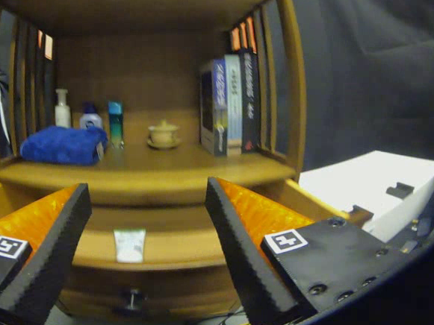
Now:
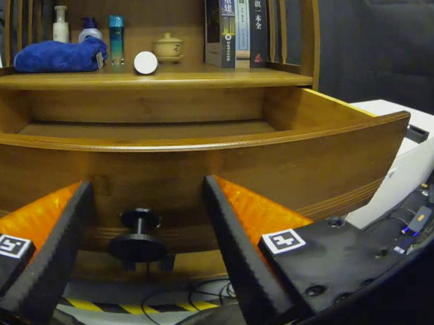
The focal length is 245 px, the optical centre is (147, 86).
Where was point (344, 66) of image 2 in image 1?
[340, 120]
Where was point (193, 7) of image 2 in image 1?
[189, 88]
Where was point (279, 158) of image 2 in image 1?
hidden
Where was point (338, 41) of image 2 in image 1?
[334, 95]
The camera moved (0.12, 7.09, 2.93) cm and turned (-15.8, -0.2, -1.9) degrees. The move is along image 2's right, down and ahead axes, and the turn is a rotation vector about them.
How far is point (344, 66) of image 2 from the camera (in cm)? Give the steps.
Match in image 1: (340, 120)
Lens distortion: too large to triangulate
Depth ≈ 87.2 cm
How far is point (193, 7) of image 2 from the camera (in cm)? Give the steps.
Match in image 1: (189, 88)
Lens distortion: too large to triangulate
Depth ≈ 69.2 cm
